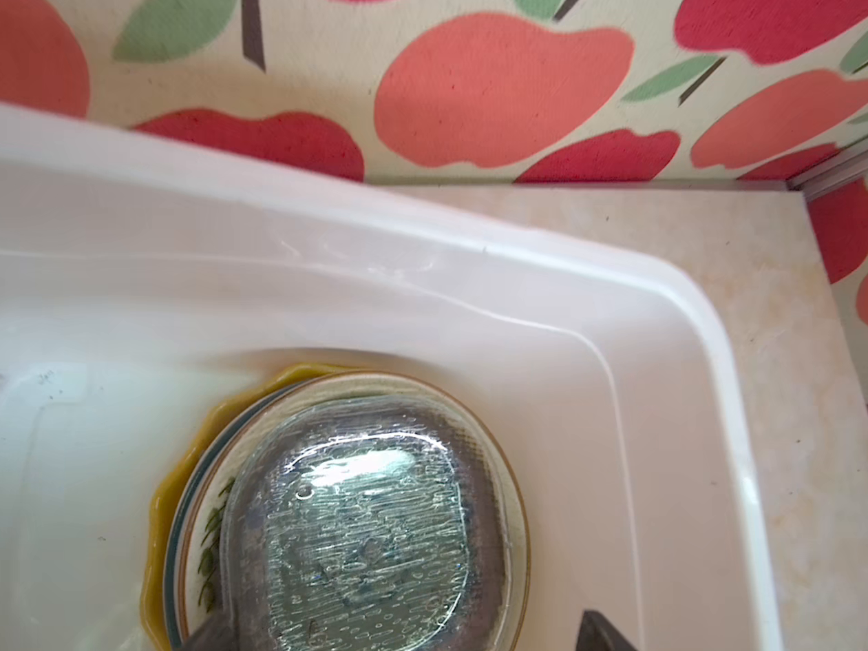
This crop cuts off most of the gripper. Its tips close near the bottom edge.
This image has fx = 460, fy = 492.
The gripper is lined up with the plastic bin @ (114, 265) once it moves 9.4 cm to the left and 4.8 cm up.
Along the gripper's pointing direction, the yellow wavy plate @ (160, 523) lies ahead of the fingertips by 11.5 cm.
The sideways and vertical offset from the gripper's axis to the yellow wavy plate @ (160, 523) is 12.1 cm to the left and 8.1 cm down.
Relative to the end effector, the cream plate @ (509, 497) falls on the right.
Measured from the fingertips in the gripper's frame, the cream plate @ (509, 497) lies 6.1 cm to the right, 9.0 cm down and 14.2 cm forward.
